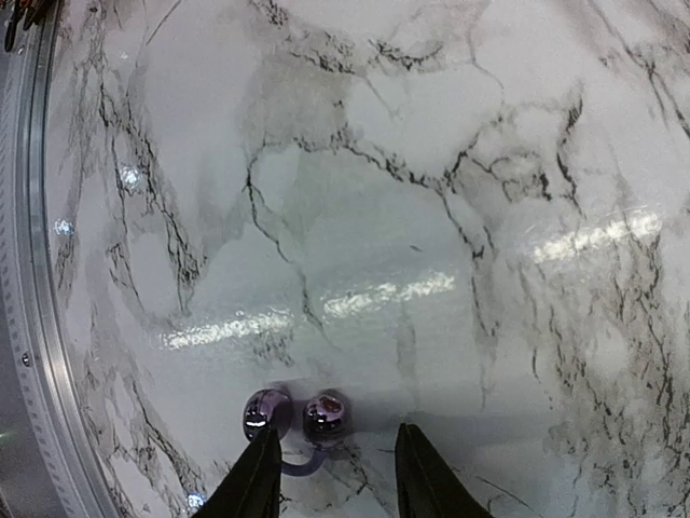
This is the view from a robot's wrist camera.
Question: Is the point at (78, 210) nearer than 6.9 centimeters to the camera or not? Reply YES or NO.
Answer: NO.

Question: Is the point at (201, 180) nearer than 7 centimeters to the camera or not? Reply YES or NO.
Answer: NO.

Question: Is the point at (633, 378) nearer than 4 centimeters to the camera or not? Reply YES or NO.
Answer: NO.

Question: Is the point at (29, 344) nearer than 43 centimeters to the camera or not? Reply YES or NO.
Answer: YES.

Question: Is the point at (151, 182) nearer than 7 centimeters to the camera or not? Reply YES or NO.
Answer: NO.

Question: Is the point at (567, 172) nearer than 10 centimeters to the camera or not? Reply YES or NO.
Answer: YES.

